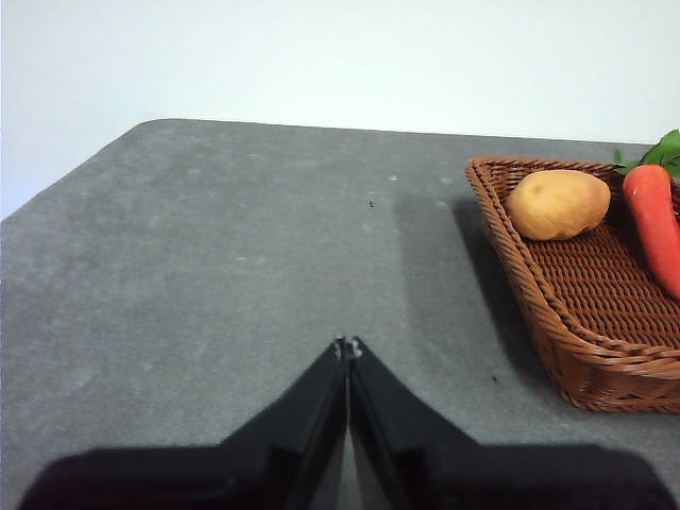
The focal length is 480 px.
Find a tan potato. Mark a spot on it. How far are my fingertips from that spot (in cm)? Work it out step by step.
Where the fingertips would meet: at (347, 352), depth: about 13.3 cm
Tan potato: at (554, 204), depth: about 39.7 cm
Forward = object depth - fingertip depth = 39.7 - 13.3 = 26.4 cm
Right of the fingertips: about 16.9 cm
Down from the fingertips: about -6.9 cm
Distance = sqrt(forward^2 + right^2 + down^2) = sqrt(26.4^2 + 16.9^2 + (-6.9)^2) = 32.1 cm
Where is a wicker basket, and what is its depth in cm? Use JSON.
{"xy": [602, 323], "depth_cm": 32.9}
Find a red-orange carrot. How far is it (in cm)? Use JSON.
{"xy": [648, 196], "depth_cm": 41.1}
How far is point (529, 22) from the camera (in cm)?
66.3
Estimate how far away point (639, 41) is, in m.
0.68
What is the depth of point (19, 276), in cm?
34.8
